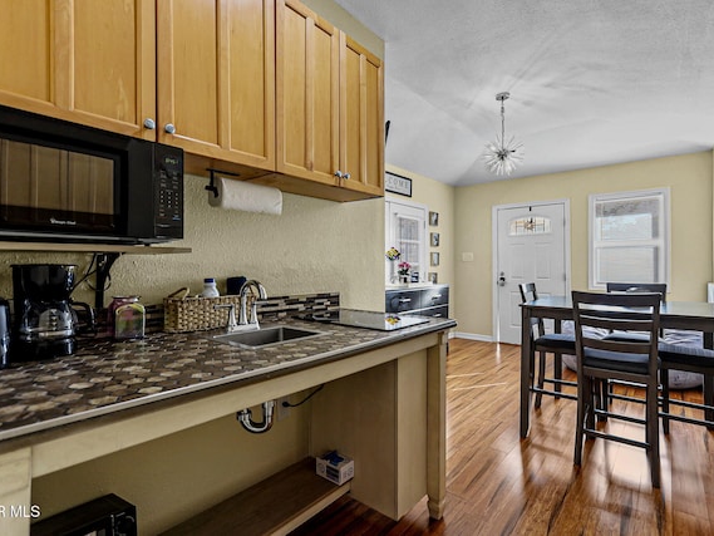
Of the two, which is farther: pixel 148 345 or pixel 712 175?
pixel 712 175

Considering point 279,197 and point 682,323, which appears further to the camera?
point 682,323

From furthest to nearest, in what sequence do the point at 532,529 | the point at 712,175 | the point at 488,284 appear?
the point at 488,284 > the point at 712,175 > the point at 532,529

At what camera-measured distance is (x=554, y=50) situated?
8.68ft

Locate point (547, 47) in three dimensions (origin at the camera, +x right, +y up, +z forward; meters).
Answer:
(1.24, 1.43, 2.61)

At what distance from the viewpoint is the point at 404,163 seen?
4821 mm

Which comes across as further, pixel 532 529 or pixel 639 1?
pixel 639 1

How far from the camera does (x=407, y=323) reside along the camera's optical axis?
5.95 feet

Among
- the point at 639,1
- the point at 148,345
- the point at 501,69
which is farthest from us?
the point at 501,69

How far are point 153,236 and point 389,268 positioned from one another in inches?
149

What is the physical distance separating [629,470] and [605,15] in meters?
2.52

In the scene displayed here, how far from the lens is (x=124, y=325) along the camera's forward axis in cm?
135

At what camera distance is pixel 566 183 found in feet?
16.8

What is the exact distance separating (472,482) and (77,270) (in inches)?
79.1

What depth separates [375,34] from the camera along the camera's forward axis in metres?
2.54

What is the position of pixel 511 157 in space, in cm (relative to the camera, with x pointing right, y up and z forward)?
(143, 102, 370)

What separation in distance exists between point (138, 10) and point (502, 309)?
531cm

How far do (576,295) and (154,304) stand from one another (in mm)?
2104

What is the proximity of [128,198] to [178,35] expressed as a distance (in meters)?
0.59

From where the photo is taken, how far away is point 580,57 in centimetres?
272

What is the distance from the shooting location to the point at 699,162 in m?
4.33

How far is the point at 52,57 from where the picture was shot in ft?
3.47

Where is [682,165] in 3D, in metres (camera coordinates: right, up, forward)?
(3.58, 1.13, 4.43)
